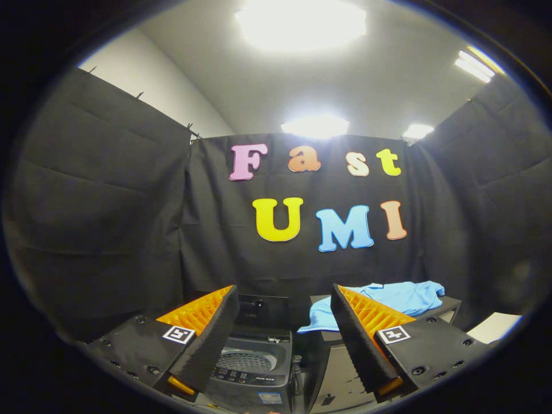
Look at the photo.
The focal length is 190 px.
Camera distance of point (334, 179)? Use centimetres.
126.1

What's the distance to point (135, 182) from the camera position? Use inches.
32.5

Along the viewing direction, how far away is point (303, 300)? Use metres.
1.014

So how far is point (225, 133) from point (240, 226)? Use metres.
2.402

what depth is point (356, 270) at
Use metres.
1.034

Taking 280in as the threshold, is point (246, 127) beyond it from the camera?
No

